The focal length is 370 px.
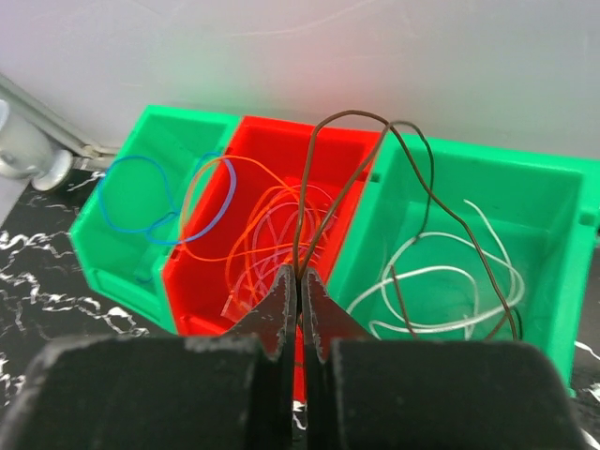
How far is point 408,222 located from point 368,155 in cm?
8.0

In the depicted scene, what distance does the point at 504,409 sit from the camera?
3.1 cm

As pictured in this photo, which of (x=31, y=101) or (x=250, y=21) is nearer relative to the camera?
(x=250, y=21)

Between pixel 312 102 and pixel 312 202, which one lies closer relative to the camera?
pixel 312 102

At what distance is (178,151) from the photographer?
383mm

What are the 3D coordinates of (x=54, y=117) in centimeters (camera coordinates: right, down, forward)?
(-34.6, -15.5, 50.4)

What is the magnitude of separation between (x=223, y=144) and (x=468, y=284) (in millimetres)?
211

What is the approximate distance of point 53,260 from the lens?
1.424ft

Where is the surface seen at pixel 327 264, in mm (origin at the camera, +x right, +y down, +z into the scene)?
(14, 21, 219)

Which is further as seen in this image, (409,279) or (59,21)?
(59,21)

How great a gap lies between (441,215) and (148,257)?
0.928 feet

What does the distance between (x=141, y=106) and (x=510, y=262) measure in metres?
0.393

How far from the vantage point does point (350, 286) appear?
218 mm

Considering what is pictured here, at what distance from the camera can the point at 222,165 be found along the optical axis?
0.279 meters

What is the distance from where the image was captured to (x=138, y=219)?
36.0 centimetres

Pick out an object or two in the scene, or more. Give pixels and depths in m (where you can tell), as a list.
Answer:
- brown cable (352, 112)
- bins (117, 272): 0.356 m

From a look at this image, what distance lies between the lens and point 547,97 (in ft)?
0.740

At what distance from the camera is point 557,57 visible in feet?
0.658
